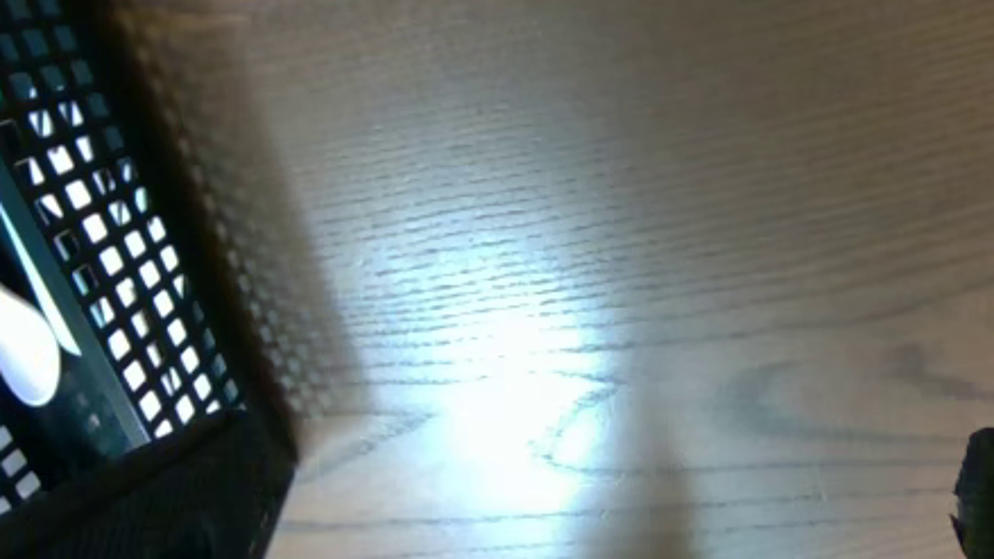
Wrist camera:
Which lies nearer to the arm's fingertips, the white spoon seen at (x=16, y=336) or the black basket seen at (x=57, y=157)? Answer in a sentence.
The black basket is the nearer one.
